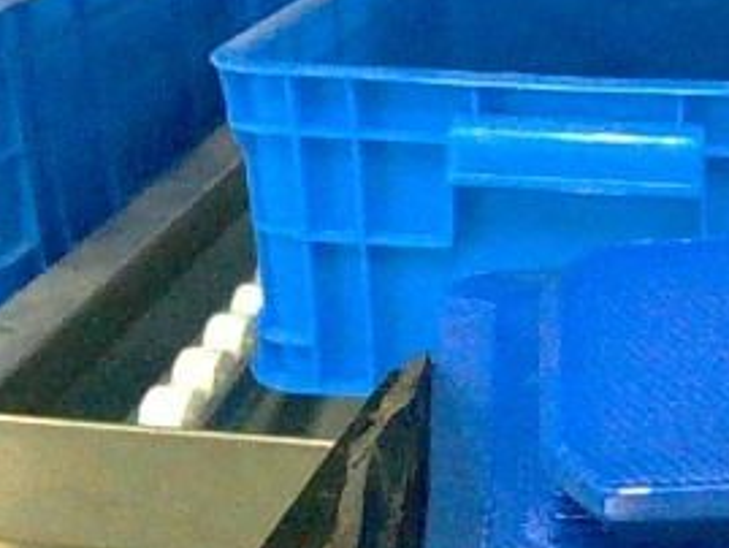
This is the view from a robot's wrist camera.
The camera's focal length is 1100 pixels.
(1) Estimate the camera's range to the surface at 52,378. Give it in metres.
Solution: 0.604 m
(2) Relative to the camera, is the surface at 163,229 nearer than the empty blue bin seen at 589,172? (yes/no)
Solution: no
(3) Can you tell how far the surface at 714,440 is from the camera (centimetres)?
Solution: 6.6 cm
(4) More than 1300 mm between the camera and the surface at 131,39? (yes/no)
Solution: no
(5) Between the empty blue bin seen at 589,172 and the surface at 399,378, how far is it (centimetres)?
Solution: 36.2 cm
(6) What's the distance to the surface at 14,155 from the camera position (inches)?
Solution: 25.1 in
